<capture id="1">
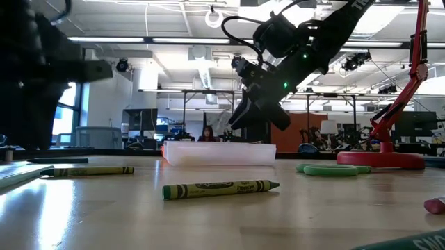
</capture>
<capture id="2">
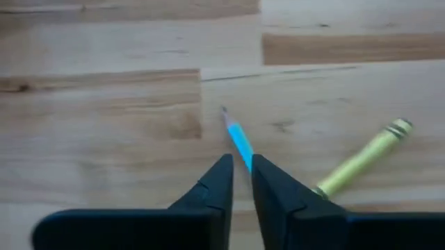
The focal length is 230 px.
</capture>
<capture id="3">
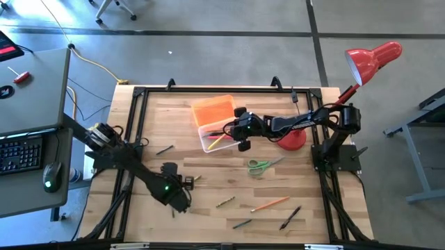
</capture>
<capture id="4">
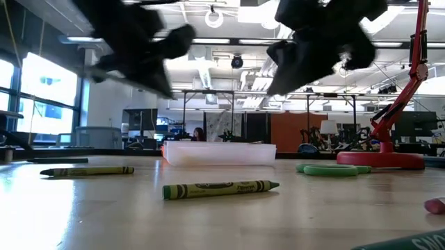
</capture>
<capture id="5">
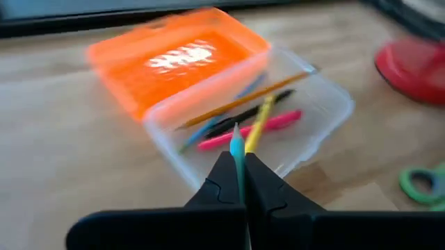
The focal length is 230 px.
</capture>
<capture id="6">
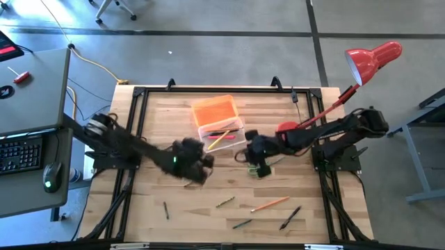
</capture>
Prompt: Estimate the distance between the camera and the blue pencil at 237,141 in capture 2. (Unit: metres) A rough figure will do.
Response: 0.13

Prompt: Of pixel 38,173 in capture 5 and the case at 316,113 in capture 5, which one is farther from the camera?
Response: case at 316,113 in capture 5

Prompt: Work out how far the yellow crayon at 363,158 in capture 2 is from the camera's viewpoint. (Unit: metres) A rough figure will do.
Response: 0.14

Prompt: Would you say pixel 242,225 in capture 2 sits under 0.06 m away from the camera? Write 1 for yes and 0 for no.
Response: 0

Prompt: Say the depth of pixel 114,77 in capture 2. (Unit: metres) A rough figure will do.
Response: 0.14

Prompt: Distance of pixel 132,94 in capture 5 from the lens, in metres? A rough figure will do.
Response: 0.28

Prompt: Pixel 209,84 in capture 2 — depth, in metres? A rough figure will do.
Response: 0.14

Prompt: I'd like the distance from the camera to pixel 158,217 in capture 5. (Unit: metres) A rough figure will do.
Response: 0.03

